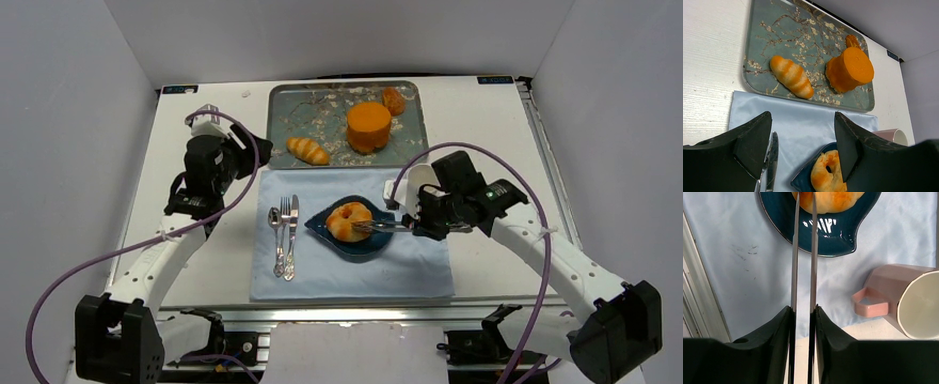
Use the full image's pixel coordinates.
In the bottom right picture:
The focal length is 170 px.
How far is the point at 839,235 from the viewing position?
232 mm

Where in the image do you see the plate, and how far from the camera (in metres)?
(823, 240), 0.232 metres

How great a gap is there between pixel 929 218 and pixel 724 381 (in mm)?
329

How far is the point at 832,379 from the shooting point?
60mm

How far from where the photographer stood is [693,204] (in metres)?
0.214

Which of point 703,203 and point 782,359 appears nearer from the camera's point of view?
point 782,359

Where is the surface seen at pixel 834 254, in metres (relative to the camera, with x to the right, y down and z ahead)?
(0.033, -0.047, 0.238)

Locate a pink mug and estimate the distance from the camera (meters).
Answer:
(914, 301), 0.235 meters

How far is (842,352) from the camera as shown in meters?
0.043

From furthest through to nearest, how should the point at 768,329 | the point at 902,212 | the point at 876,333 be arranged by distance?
the point at 876,333 > the point at 902,212 > the point at 768,329

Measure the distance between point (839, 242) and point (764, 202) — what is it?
0.353ft

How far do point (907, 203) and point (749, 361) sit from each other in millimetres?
303

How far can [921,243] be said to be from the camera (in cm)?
27.3

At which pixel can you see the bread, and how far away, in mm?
[832,195], 188 mm

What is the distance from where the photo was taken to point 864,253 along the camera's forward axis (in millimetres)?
265

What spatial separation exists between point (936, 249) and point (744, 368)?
336mm

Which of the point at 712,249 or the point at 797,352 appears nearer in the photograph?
the point at 712,249

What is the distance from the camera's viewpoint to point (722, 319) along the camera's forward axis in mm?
257

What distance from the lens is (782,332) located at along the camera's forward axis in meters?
0.100

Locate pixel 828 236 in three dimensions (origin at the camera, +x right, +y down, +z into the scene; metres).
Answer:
(0.024, -0.070, 0.232)
